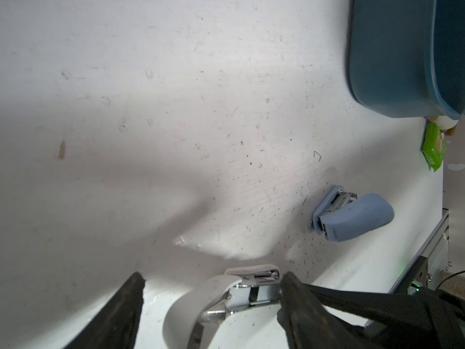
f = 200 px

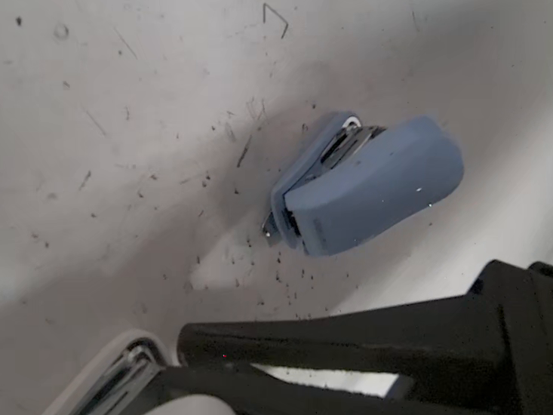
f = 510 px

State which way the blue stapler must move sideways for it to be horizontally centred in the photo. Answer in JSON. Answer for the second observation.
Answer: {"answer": "left"}
